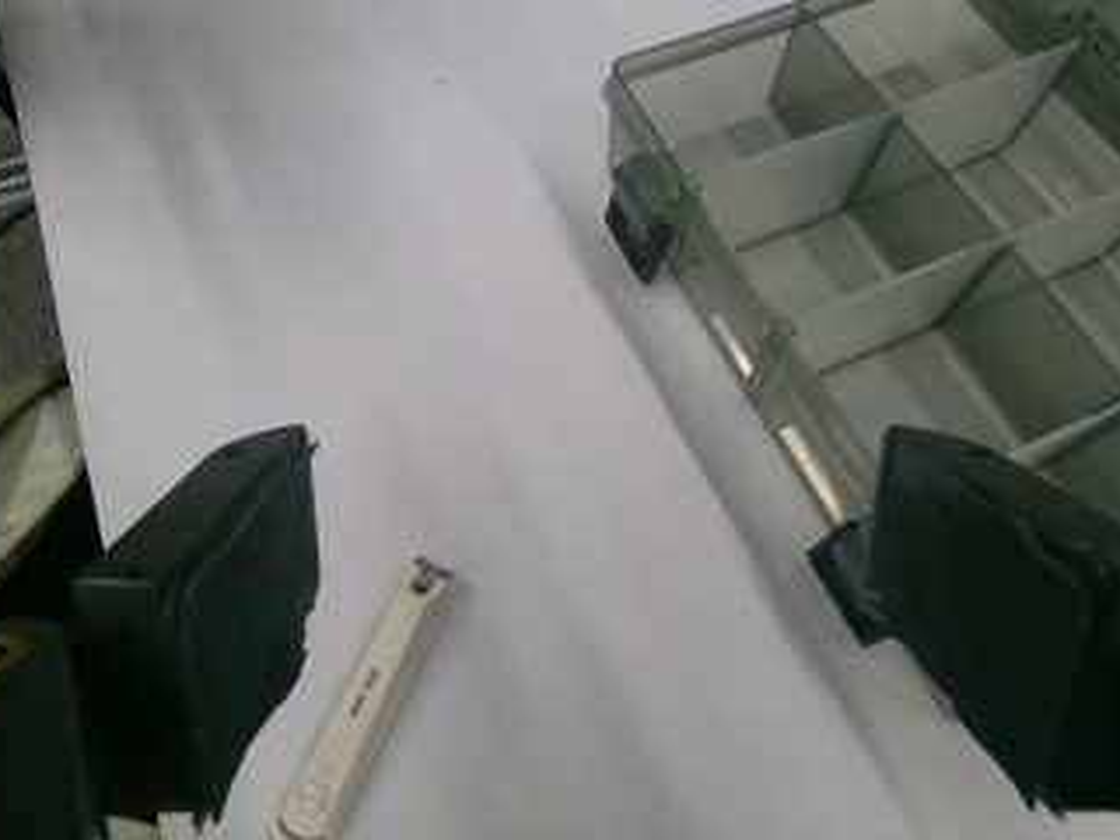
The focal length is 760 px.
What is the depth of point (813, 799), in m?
0.175
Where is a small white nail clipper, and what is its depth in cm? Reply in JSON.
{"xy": [365, 701], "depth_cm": 17.4}
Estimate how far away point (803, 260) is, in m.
0.237
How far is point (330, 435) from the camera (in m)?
0.215
